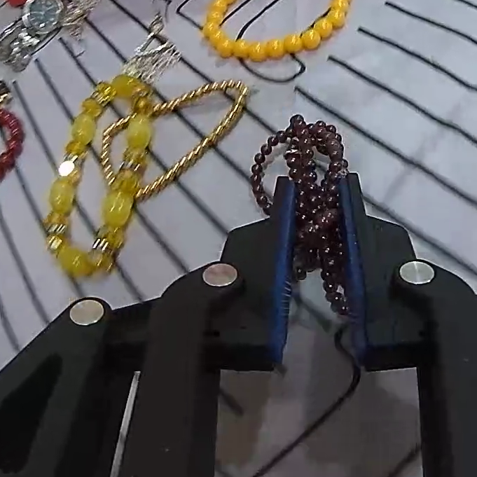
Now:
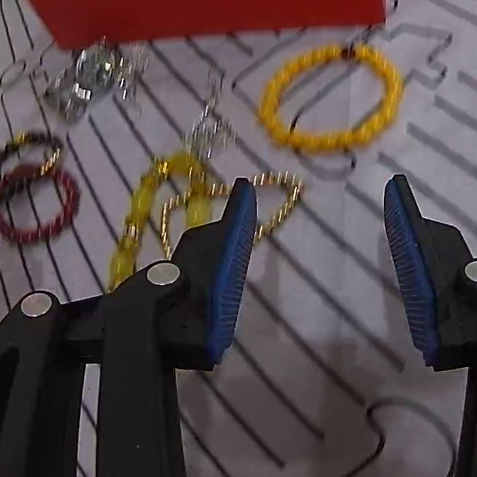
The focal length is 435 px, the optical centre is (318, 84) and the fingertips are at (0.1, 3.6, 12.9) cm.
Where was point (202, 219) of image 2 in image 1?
[145, 139]
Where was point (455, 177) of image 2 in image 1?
[412, 72]
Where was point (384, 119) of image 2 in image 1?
[333, 23]
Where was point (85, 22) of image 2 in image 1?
out of view
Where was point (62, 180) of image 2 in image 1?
[7, 122]
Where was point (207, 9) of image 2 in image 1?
out of view
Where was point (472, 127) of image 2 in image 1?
[427, 26]
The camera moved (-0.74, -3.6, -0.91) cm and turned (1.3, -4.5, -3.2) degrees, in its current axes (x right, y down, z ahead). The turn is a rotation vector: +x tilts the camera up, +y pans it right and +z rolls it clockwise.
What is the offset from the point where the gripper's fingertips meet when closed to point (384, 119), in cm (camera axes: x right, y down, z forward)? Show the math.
Same point in image 1: (333, 23)
Lens distortion: small
With the camera's turn undone = (333, 23) rotated by (-1.3, 4.5, 3.2) degrees = (370, 35)
Shift in y = 35 - 119 = -84 px
Pixels from centre = 35 - 84 = -49 px
Depth = (focal length * move down - pixels from centre * move ahead) / shift = (435 * (-3.6) - (-49) * (-0.91)) / (-84) = (-1566 - 44.59) / (-84) = -1610.59 / (-84) = 19.2 cm
Right of the camera = (x - centre x) * depth / focal length = (384 - 318) * 19.2 / 435 = 2.9 cm
Down from the camera = (y - centre y) * depth / focal length = (119 - 84) * 19.2 / 435 = 1.5 cm
From the fingertips = (right, down, depth) - fingertips = (2.9, 1.5, 19.2) - (0.1, 3.6, 12.9) = (2.8, -2.1, 6.3) cm
Would the fingertips close on that exact spot? no
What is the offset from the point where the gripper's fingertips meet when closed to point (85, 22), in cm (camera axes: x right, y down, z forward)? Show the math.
Same point in image 1: out of view, so can't triangulate
Depth by eye ≈ 24.8 cm
Right of the camera ≈ -14.9 cm
Down from the camera ≈ -4.0 cm
From the fingertips = (right, down, depth) - fingertips = (-14.9, -4.0, 24.8) - (0.1, 3.6, 12.9) = (-15.0, -7.6, 11.9) cm
Would the fingertips close on that exact spot? no
